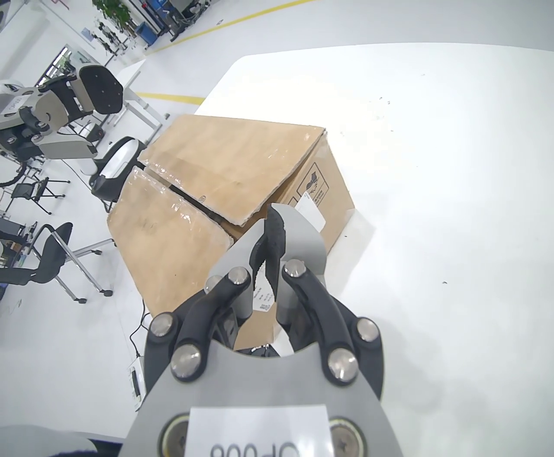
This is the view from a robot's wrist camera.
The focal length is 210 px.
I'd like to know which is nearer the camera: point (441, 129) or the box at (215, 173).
the box at (215, 173)
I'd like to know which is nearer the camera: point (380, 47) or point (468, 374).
point (468, 374)
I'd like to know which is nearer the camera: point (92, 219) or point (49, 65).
point (92, 219)
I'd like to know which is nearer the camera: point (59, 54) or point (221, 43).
point (221, 43)
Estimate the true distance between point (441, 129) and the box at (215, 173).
0.33 m
